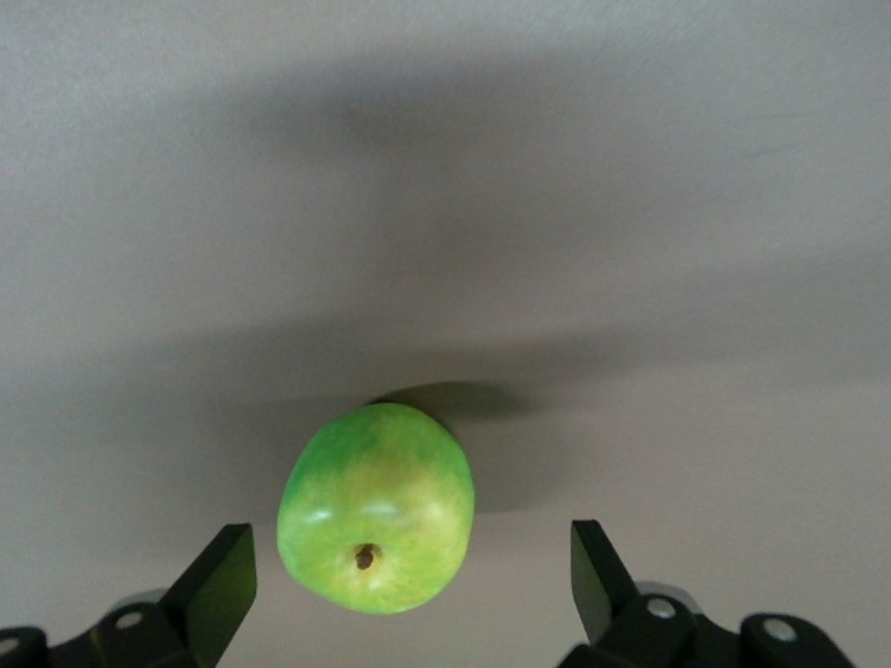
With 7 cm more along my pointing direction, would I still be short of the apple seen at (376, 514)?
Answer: no
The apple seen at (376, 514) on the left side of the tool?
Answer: yes
